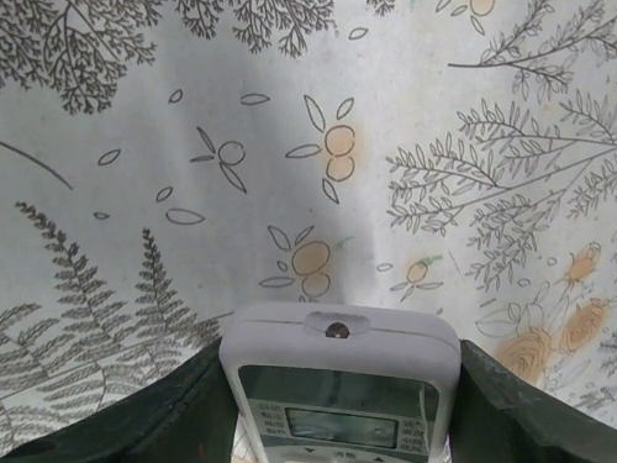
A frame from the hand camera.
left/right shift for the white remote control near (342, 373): left 0.1 centimeters
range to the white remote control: 11.2 centimeters
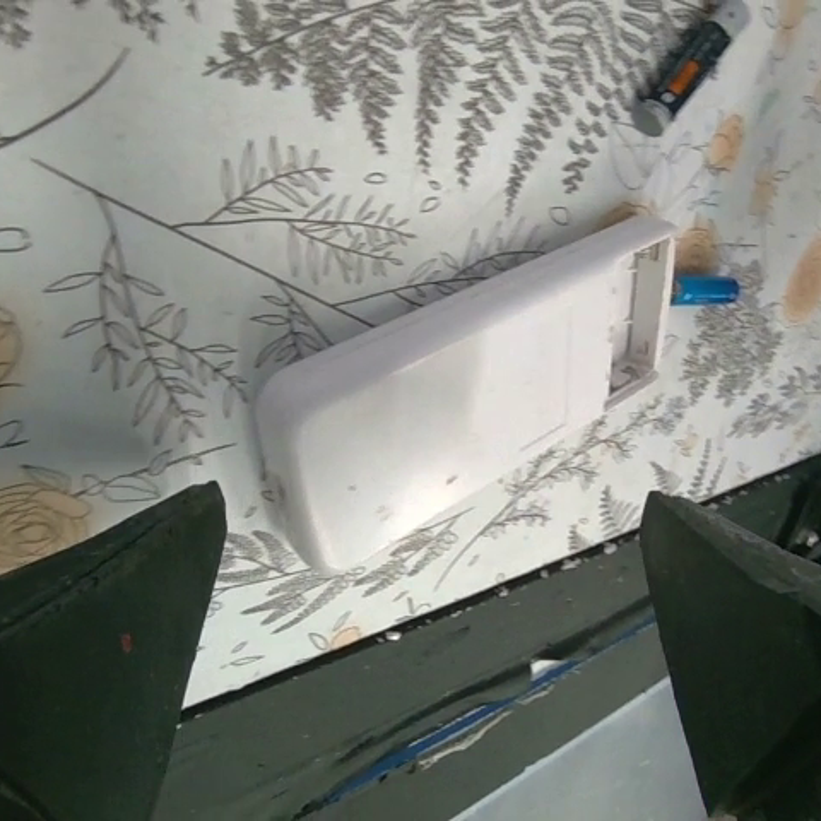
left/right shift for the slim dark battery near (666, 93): right 6.1 centimeters
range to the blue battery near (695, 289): 24.3 centimeters
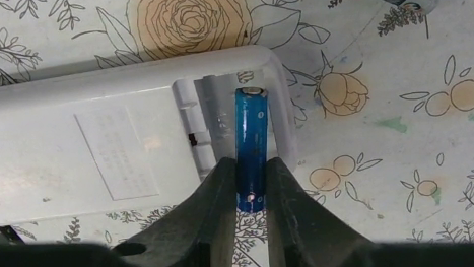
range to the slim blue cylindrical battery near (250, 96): 13.3 centimeters
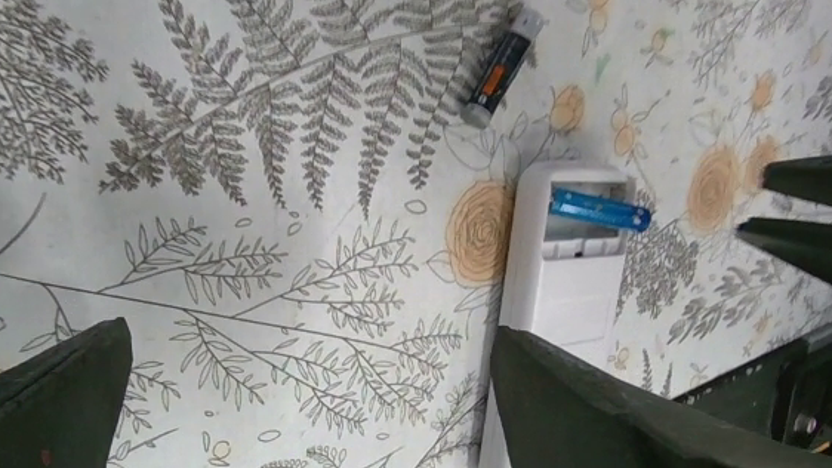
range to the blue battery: 23.4 centimeters
